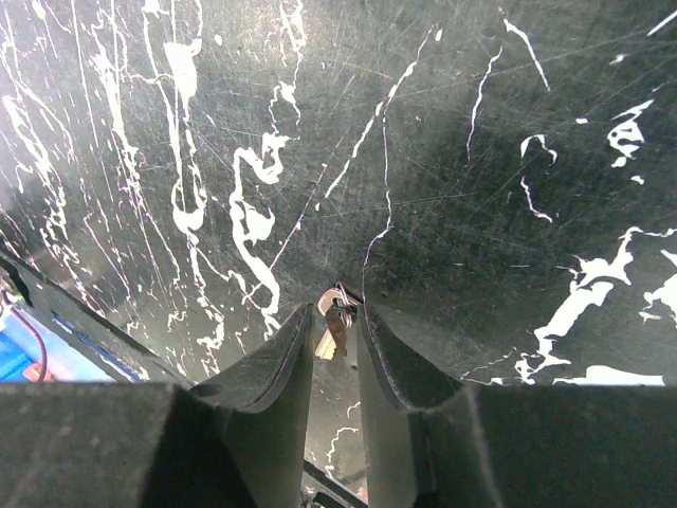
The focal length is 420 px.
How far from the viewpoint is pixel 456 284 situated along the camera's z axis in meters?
0.13

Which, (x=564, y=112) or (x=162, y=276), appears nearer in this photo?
(x=564, y=112)

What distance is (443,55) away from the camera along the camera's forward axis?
3.77 inches

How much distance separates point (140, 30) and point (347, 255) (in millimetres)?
107

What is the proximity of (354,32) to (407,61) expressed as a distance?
1.6 centimetres

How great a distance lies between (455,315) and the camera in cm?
14.0

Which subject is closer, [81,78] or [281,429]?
[281,429]

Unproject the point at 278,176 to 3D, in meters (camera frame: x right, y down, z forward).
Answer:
(-0.021, -0.029, 0.148)

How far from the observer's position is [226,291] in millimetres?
217

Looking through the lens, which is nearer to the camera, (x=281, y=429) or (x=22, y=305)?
(x=281, y=429)

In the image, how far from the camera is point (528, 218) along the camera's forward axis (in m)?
0.11

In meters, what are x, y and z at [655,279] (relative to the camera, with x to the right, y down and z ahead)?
(0.076, 0.005, 0.099)

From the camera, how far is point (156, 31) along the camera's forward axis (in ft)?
0.46

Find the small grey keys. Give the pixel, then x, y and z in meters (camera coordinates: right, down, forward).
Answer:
[336, 327], at (-0.001, 0.029, 0.174)

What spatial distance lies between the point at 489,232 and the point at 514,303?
0.03m

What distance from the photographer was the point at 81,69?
0.572 ft

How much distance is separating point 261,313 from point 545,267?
0.456ft

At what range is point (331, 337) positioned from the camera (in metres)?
0.19
